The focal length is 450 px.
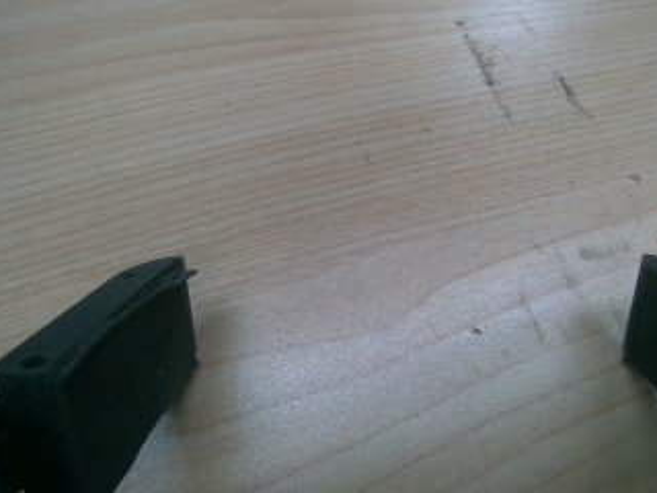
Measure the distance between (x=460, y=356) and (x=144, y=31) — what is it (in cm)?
15.1

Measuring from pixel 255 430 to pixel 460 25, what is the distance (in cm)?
15.0

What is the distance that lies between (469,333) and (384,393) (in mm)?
26

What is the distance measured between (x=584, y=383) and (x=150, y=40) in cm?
17.2

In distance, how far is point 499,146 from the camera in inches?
5.27

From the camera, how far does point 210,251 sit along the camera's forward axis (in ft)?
0.406

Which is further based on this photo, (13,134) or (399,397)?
(13,134)

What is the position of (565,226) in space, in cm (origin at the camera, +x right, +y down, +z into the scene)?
(6.6, -0.5, 11.9)

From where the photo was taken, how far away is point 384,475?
0.323ft

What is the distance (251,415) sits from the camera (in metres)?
0.106

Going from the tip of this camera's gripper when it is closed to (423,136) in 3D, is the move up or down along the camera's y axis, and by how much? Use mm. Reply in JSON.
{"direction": "up", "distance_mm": 42}

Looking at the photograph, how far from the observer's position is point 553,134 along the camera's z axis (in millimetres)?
135

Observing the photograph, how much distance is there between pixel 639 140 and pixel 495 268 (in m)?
0.068

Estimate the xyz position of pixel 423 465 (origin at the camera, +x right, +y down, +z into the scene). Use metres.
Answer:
(0.022, 0.049, 0.099)

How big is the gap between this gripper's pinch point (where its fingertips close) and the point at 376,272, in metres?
0.008

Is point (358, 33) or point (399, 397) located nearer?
point (399, 397)

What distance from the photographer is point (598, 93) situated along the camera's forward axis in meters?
0.142

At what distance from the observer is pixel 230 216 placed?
128 mm

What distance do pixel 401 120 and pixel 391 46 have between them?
0.034 meters

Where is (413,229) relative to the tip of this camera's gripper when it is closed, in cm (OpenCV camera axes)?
(0.6, -1.2, 1.1)

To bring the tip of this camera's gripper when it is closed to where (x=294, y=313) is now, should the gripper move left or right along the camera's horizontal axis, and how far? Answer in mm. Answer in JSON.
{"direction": "left", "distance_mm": 27}

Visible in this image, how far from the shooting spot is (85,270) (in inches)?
4.89

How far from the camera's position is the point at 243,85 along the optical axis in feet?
0.490

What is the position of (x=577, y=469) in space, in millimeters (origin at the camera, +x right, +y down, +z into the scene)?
(56, 50, 96)
